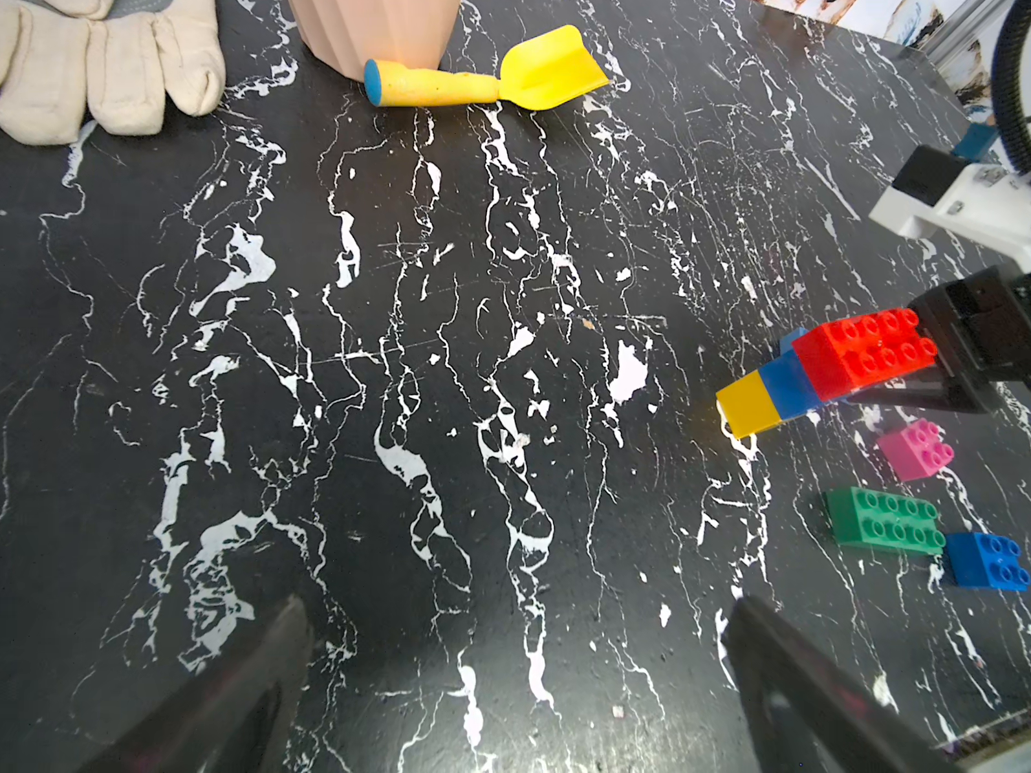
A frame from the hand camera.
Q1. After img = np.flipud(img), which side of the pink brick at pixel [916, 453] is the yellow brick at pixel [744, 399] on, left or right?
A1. Left.

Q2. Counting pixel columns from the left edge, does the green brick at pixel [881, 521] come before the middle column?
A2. No.

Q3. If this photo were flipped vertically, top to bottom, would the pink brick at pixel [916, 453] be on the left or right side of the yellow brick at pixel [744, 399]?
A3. Right.

